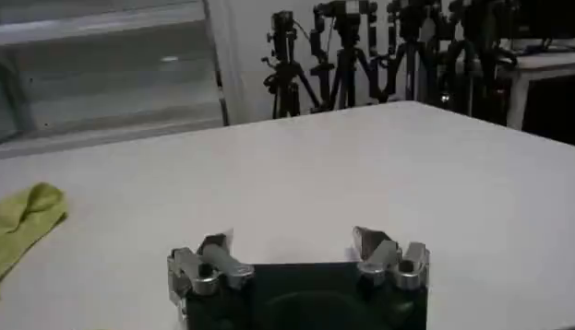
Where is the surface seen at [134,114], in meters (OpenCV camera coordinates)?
(-0.692, -0.226, 1.382)

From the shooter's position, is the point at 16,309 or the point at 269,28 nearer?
the point at 16,309

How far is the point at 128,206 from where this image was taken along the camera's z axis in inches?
13.97

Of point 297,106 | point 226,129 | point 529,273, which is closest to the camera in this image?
point 529,273

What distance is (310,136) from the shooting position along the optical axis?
540 millimetres

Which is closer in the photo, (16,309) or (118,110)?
(16,309)

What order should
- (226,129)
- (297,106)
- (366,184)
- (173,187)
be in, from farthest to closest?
(297,106) → (226,129) → (173,187) → (366,184)

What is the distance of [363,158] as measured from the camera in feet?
1.35

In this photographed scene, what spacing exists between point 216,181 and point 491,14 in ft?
4.33

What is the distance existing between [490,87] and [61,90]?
1809mm

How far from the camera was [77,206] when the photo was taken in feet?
1.23

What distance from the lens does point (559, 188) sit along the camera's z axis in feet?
0.91

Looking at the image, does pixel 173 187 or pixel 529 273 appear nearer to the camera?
pixel 529 273

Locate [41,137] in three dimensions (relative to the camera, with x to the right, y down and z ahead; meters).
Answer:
(-0.951, -0.105, 1.178)

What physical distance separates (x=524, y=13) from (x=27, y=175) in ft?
6.08

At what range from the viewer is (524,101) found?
1225 mm

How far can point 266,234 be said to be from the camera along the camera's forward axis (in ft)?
0.88

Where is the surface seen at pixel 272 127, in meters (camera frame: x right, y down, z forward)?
(-0.030, -0.076, 0.629)

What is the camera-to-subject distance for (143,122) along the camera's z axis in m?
1.21

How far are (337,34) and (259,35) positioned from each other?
404mm

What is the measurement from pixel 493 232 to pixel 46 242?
403 millimetres

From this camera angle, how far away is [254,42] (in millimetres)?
1539

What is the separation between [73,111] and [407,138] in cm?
149.3
